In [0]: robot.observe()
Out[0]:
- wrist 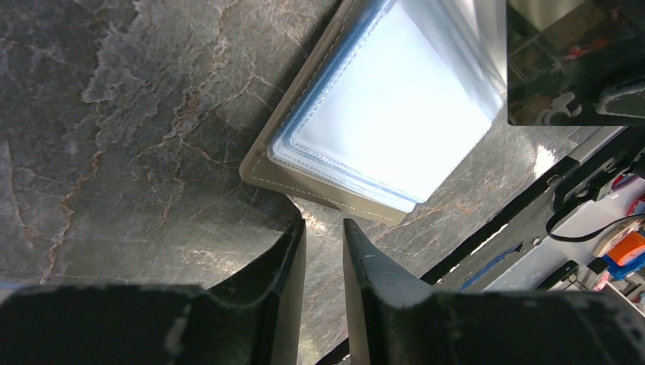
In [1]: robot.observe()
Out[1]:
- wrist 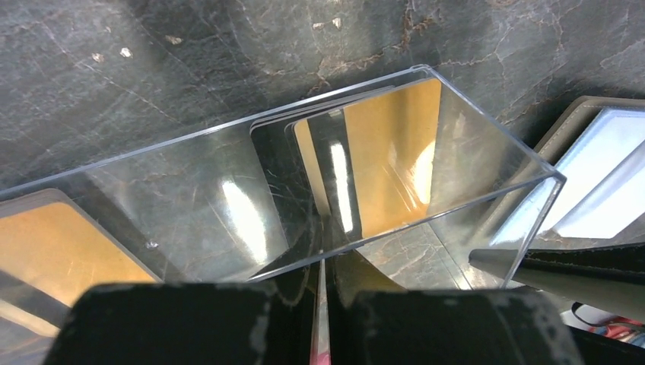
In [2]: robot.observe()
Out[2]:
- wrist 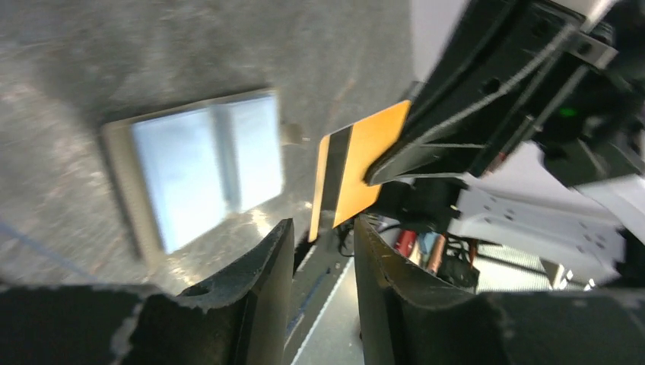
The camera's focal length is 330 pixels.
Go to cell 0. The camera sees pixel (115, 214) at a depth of 103 millimeters.
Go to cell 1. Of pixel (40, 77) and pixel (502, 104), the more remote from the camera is pixel (502, 104).
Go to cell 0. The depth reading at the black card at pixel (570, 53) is 97 millimeters.
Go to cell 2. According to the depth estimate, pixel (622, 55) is 200 millimeters from the camera.
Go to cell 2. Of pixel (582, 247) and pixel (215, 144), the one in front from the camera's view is pixel (215, 144).
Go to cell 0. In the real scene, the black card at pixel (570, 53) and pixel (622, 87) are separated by 18 millimeters, point to point.
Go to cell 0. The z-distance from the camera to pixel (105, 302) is 32 millimeters.
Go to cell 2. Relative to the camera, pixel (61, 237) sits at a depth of 187 millimeters.
